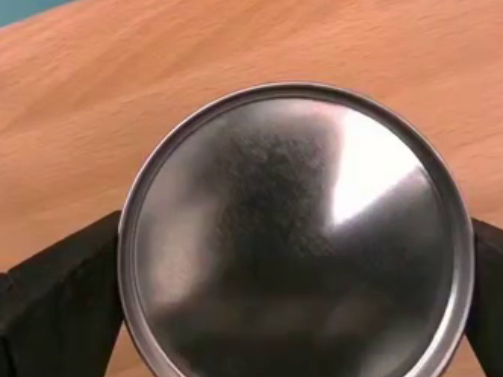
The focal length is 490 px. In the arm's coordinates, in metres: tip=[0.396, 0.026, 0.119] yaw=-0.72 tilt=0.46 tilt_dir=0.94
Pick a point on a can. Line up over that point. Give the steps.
Can: at (296, 246)
Going straight down, the gripper lands at: (289, 232)
Gap right in the picture ≈ 0.000 m
Gap up in the picture ≈ -0.001 m
Picture right, in the arm's axes = (cos(yaw), sin(yaw)) = (cos(-0.72), sin(-0.72)) = (0.752, -0.659)
Picture up, in the arm's axes = (-sin(yaw), cos(yaw)) = (0.659, 0.752)
Move = gap right × picture right + gap up × picture up = 0.000 × (0.752, -0.659) + (-0.001) × (0.659, 0.752) = (-0.001, -0.001) m
Target = tip + move = (0.396, 0.026) + (-0.001, -0.001) = (0.395, 0.025) m
Length of the move = √((-0.001)² + (-0.001)²) = 0.001 m
Lined up before the move (within 0.02 m)? 0.001 < 0.02, so yes
